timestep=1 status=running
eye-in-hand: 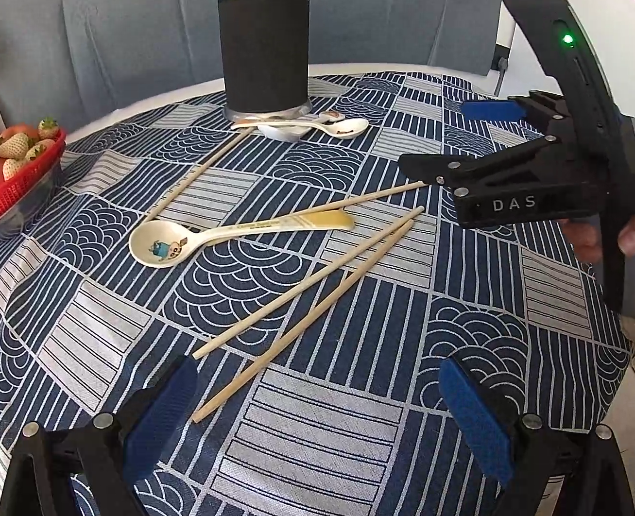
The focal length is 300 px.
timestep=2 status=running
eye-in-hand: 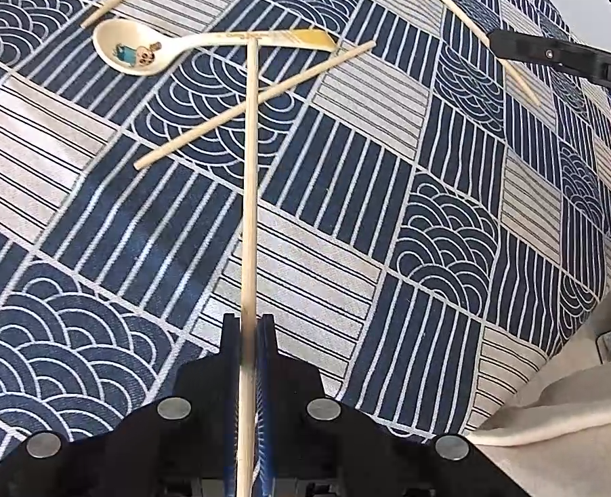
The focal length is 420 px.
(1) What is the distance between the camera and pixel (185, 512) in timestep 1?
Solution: 8.9 centimetres
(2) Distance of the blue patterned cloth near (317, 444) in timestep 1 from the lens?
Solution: 11.8 centimetres
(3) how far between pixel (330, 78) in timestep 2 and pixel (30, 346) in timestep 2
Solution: 22.0 centimetres
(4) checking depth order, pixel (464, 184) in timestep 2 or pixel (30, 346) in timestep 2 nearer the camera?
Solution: Pixel (30, 346) in timestep 2
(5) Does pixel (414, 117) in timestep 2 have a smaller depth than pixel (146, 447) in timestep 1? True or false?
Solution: False
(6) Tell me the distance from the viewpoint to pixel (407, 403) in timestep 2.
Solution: 19.4 centimetres
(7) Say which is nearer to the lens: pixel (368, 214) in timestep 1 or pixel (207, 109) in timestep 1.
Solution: Pixel (368, 214) in timestep 1
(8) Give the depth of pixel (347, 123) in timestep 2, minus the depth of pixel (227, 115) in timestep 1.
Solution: -9.6 centimetres
